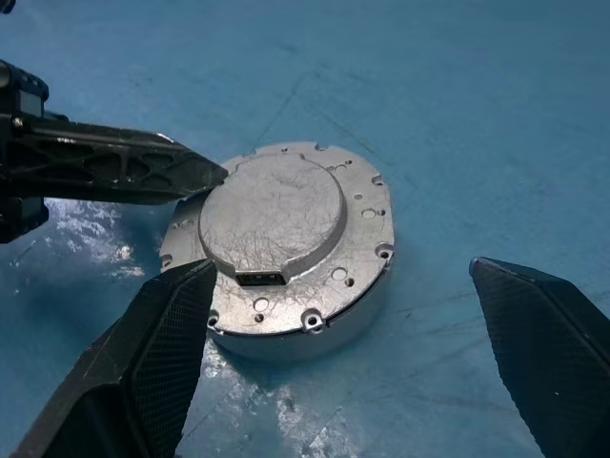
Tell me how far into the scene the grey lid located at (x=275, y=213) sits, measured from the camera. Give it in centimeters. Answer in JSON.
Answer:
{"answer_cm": 14.6}
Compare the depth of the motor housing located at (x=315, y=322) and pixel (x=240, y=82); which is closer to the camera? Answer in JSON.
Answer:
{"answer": "motor housing located at (x=315, y=322)"}
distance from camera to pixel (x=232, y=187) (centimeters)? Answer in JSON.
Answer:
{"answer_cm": 15.8}
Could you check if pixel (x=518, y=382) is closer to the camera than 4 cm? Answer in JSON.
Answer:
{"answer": false}
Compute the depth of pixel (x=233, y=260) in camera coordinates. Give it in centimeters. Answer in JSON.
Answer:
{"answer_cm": 13.7}
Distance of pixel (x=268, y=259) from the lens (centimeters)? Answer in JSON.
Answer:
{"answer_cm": 13.4}
